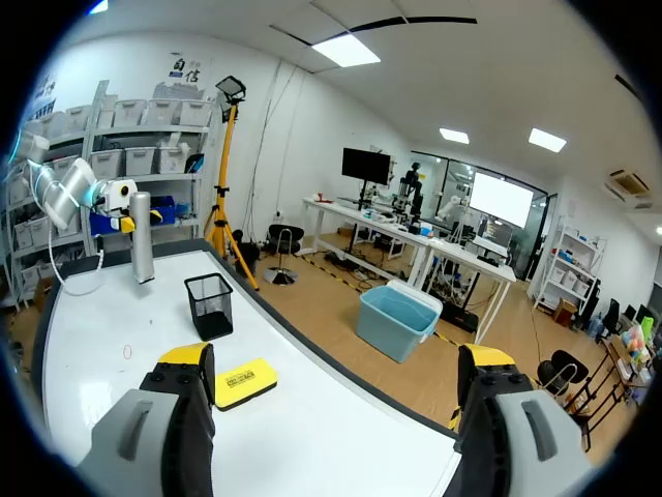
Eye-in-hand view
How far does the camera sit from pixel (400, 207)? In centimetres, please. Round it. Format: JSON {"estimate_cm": 312}
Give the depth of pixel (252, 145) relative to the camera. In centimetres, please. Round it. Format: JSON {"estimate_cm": 232}
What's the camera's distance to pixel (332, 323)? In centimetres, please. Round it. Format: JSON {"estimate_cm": 170}
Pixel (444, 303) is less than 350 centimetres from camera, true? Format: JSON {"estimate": true}
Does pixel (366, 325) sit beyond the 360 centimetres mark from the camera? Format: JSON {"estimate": false}
